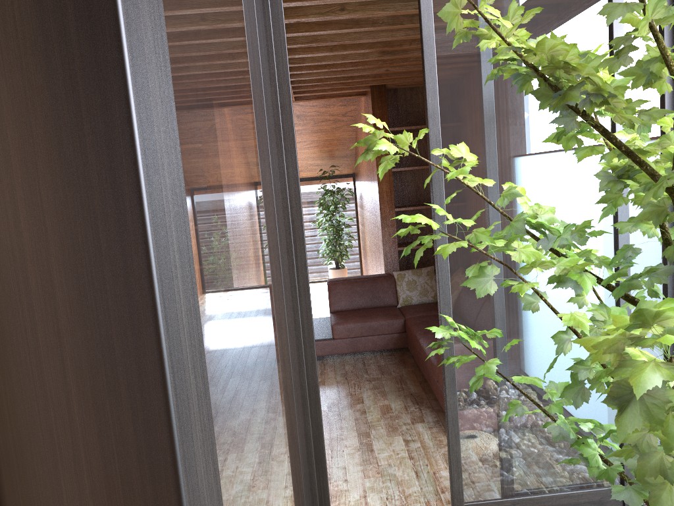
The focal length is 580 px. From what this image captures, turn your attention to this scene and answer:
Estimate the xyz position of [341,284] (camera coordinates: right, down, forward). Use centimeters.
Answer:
(-5, 26, 531)

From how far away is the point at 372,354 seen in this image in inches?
194

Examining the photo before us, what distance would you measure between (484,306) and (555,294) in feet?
0.95

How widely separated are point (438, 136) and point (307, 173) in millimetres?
6275

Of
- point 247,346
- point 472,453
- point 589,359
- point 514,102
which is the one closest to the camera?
point 247,346

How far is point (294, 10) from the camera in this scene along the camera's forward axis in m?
2.94

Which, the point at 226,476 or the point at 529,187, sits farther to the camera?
the point at 529,187

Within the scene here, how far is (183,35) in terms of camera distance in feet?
2.04

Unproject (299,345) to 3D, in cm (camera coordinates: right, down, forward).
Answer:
(-18, 34, 222)

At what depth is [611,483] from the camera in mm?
1331

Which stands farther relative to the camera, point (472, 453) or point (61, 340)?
point (472, 453)

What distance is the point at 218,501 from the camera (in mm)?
248

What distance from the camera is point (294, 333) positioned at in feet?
7.23

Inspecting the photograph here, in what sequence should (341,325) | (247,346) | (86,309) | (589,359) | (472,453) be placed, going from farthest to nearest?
1. (341,325)
2. (472,453)
3. (589,359)
4. (247,346)
5. (86,309)

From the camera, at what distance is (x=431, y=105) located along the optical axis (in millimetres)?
2192

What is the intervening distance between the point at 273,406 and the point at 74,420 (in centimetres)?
104

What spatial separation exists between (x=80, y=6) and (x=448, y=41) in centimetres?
219

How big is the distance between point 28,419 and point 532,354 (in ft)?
7.73

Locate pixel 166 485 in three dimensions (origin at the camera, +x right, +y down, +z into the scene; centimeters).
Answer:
(-6, 8, 19)

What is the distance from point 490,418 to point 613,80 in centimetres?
150

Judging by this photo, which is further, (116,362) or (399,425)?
(399,425)

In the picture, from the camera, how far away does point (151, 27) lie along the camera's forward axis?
0.21 m

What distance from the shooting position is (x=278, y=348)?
145 cm
